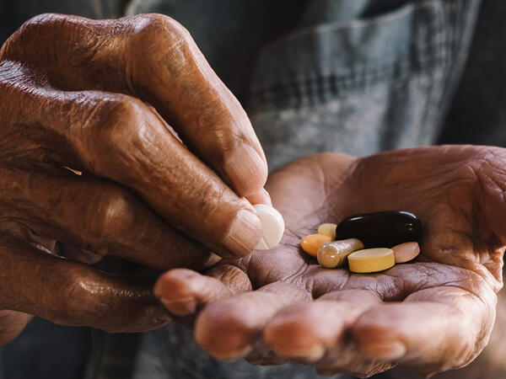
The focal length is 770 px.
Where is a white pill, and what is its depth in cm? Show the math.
Location: (269, 226)
Edges: (267, 205), (271, 248)
Size in pixels = sqrt((271 - 267)^2 + (248 - 205)^2) = 43 px
Real size: about 1.1 cm
Distance from the camera = focal length * real size / size in pixels = 770 * 1.1 / 43 = 19.7 cm
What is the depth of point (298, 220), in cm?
24.9
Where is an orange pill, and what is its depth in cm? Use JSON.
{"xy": [314, 242], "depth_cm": 22.9}
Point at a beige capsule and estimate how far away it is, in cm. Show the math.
Location: (337, 252)
Edges: (318, 261), (361, 241)
Size in pixels = sqrt((361 - 318)^2 + (261 - 241)^2) = 47 px
Real size: about 1.3 cm
Distance from the camera = focal length * real size / size in pixels = 770 * 1.3 / 47 = 21.3 cm
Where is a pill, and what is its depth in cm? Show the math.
Location: (380, 228)
Edges: (336, 229), (421, 226)
Size in pixels = sqrt((421 - 336)^2 + (229 - 226)^2) = 85 px
Real size: about 2.5 cm
Distance from the camera = focal length * real size / size in pixels = 770 * 2.5 / 85 = 22.6 cm
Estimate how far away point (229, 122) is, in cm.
19.5
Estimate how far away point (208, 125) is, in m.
0.20
